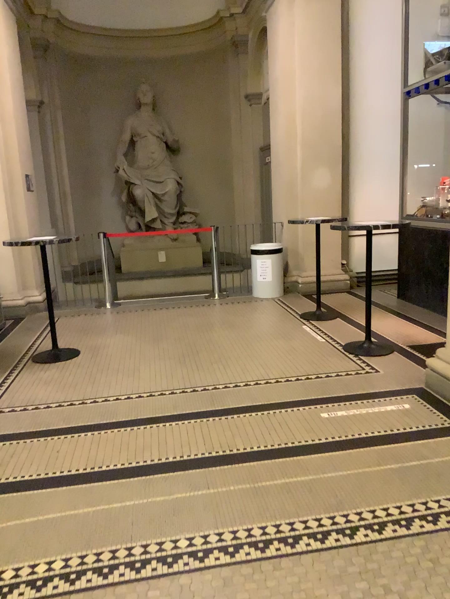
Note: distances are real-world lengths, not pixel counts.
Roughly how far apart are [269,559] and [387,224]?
304cm

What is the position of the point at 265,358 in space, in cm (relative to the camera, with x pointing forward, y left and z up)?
(429, -35, -56)

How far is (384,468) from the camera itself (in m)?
2.53

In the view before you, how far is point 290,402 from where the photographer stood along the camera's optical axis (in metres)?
3.38

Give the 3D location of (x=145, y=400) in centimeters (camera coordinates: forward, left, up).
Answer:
(355, 56, -77)

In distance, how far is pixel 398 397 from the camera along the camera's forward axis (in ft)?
11.0

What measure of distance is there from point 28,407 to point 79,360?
976 millimetres

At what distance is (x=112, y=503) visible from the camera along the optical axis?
235 cm

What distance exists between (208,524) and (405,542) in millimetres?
808

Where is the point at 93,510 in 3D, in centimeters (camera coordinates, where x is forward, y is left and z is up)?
(231, 60, -101)

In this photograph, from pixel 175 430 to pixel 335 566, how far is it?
138 centimetres

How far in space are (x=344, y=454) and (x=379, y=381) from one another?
1.11m

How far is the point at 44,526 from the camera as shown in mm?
2199

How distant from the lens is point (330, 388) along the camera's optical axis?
3.58m

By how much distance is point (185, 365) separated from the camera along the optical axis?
13.8 ft

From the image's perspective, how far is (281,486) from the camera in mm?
2410

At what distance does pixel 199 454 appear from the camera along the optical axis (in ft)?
9.03
